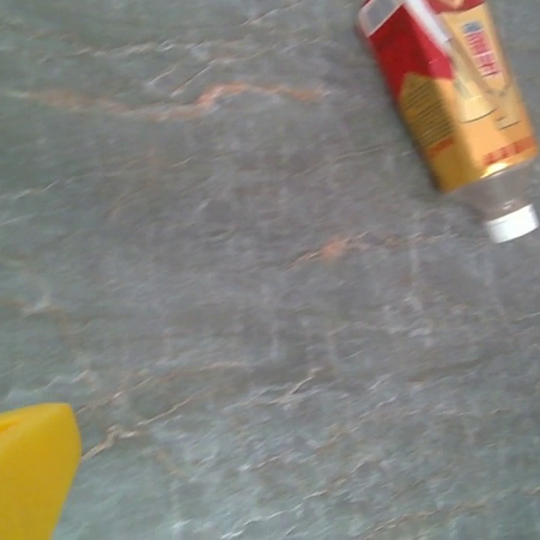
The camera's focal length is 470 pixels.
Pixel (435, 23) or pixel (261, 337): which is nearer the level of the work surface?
pixel (261, 337)
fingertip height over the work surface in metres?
approx. 0.153 metres
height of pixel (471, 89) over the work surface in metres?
approx. 0.060 metres
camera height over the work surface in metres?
approx. 0.241 metres
